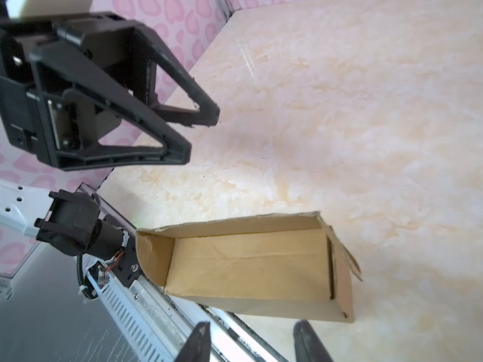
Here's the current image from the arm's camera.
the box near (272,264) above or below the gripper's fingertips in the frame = above
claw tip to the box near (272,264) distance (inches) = 4
